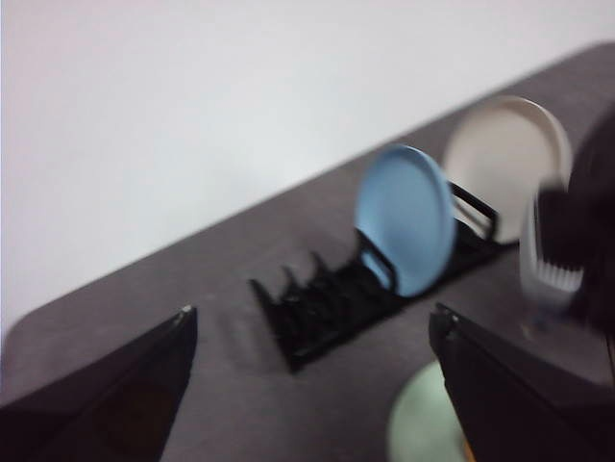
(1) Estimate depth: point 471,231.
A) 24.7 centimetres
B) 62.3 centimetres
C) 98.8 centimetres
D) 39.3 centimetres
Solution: B) 62.3 centimetres
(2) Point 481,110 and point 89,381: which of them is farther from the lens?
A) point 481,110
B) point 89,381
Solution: A) point 481,110
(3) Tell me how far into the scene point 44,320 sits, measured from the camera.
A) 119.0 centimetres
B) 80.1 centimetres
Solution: B) 80.1 centimetres
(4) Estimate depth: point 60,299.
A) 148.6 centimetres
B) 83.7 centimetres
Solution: B) 83.7 centimetres
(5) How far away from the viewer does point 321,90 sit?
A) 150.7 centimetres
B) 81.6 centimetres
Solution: B) 81.6 centimetres
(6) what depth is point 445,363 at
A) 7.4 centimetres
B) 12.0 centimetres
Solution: B) 12.0 centimetres
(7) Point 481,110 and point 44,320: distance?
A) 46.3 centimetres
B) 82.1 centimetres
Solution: B) 82.1 centimetres
